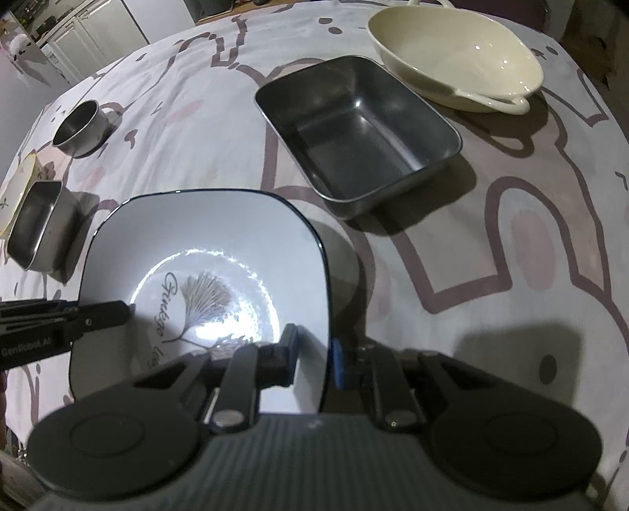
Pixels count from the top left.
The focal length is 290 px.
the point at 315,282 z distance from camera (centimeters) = 14
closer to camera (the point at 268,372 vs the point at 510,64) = point at 268,372
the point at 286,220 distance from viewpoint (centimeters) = 15
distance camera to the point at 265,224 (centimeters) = 16
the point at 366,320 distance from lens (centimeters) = 18
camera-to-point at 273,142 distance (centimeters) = 23
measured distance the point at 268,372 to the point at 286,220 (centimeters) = 8
